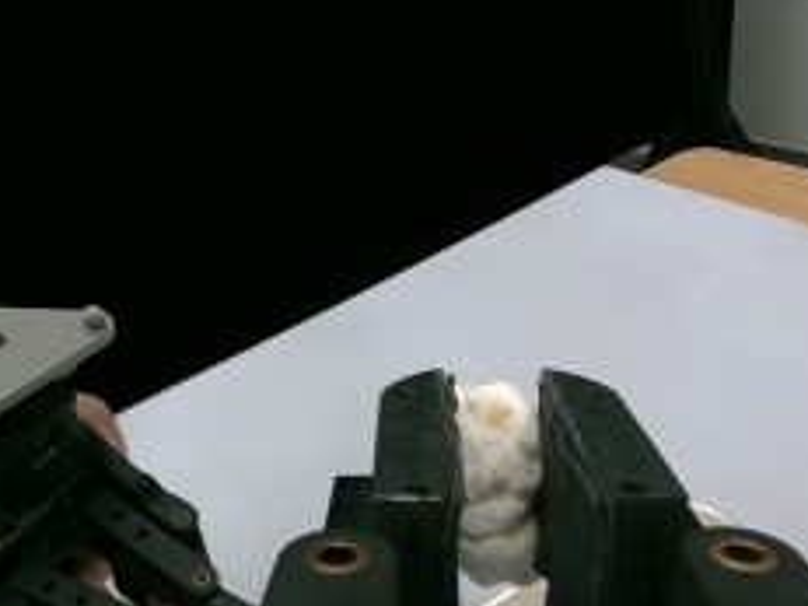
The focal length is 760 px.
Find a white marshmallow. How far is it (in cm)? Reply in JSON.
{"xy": [494, 474], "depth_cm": 9.6}
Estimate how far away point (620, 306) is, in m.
0.471
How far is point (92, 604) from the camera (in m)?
0.214
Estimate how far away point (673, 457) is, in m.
0.356
